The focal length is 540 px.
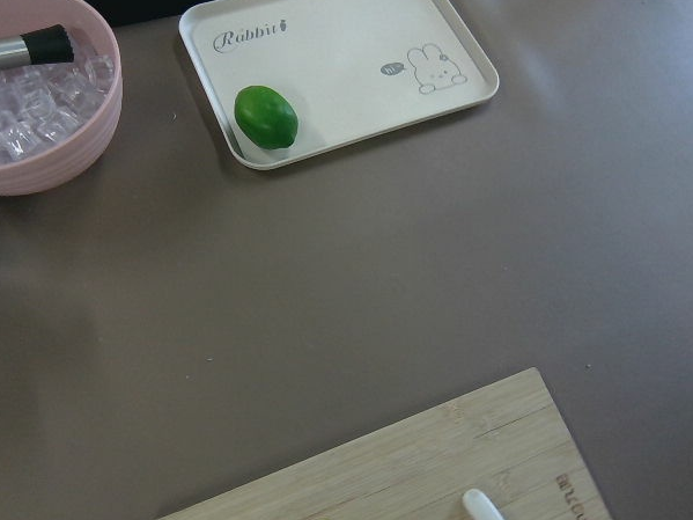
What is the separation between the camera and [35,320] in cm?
44.6

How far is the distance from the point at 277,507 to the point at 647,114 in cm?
57.2

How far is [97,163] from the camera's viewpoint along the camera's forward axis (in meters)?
0.511

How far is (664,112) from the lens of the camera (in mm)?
619

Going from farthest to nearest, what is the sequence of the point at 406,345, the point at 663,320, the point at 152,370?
the point at 663,320 > the point at 406,345 > the point at 152,370

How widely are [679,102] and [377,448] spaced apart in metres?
0.536

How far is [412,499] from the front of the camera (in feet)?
1.343

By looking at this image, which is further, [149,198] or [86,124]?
[149,198]

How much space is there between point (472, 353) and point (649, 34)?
1.608 feet

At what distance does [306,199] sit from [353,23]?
0.773 feet

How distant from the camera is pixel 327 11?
61.8cm

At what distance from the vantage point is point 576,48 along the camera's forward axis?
645 millimetres

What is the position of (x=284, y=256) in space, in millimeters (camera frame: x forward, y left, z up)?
(494, 58, 3)

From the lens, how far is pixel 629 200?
1.849 feet

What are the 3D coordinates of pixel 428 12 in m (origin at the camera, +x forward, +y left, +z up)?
(0.636, -0.097, 0.292)

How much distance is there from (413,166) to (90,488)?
402 mm

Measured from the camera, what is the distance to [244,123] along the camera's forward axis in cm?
49.2

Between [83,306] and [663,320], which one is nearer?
[83,306]

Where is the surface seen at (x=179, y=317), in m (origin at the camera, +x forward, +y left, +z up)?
(0.461, 0.143, -0.050)

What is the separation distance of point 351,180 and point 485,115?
17.4 cm

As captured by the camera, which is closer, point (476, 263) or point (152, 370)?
point (152, 370)

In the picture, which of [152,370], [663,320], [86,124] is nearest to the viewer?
[86,124]

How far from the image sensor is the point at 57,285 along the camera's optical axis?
46.0 cm
